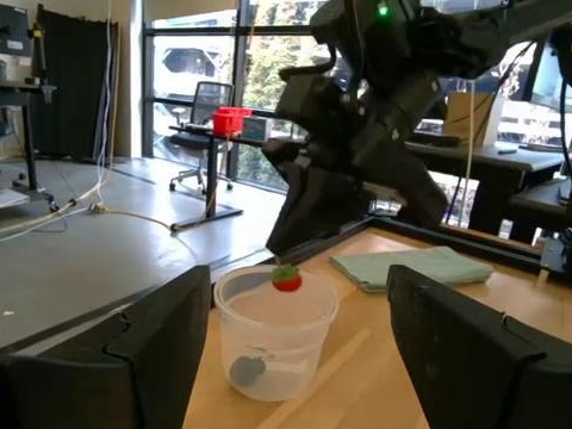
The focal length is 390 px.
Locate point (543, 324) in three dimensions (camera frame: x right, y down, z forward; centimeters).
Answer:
(33.6, 14.4, 51.5)

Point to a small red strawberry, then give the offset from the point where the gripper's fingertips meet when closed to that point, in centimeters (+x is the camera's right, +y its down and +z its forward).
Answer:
[286, 277], offset (-0.4, 4.0, 25.9)

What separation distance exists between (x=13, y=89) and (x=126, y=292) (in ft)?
5.901

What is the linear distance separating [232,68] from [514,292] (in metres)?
3.785

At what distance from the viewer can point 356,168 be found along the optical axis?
1.015ft

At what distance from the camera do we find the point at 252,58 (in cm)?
380.7

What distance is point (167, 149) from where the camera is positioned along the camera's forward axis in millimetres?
4686

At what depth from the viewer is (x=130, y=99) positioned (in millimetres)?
4536

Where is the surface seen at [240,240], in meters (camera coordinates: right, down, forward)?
(-0.344, 0.191, 2.855)

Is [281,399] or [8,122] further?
[8,122]

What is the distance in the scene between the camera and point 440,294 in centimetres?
8.7

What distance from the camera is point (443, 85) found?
36.6 cm

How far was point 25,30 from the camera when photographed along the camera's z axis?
2.552 meters

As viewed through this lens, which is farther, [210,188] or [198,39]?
[198,39]

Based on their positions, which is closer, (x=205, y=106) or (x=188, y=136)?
(x=188, y=136)

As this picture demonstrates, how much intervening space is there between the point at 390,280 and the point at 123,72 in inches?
201.44

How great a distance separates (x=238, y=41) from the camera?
3.798 m

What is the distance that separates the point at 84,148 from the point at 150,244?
248.9cm
